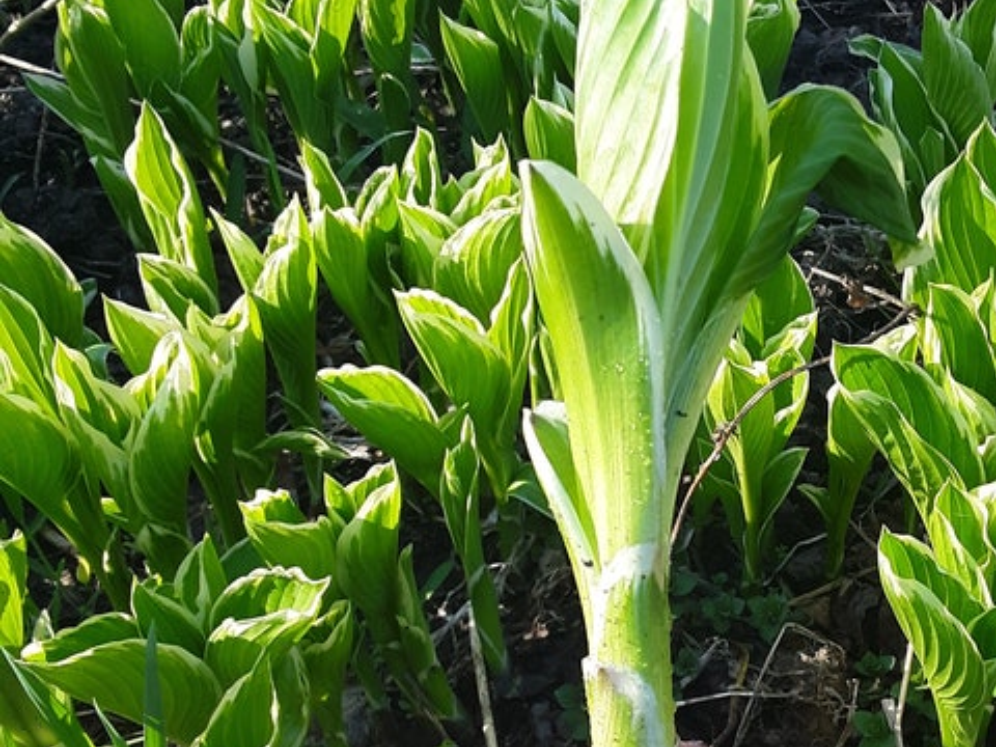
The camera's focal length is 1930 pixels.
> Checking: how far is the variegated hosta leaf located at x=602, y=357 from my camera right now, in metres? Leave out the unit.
0.342
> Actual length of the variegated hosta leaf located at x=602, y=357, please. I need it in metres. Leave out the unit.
0.068
